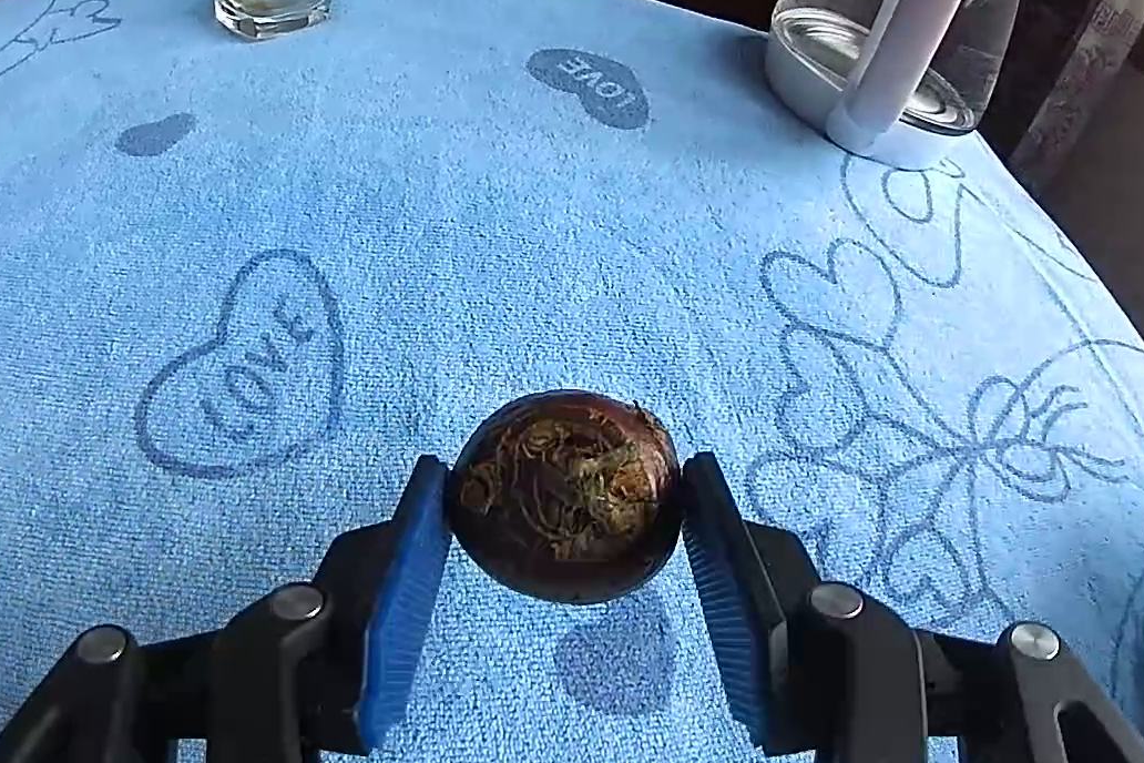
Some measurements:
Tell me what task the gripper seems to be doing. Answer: The gripper seems to be picking up or holding a dark, round object above a cloth-covered surface.
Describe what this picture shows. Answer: A black gripper with blue pads holds a round, dark brown object over a blue cloth printed with hearts and line drawings, with a clear glass item and a container with a pale handle in the background.
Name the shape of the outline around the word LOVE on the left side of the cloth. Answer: The outline is shaped like a heart.
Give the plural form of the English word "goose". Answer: The plural of "goose" is "geese".
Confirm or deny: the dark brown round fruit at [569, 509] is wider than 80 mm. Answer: no
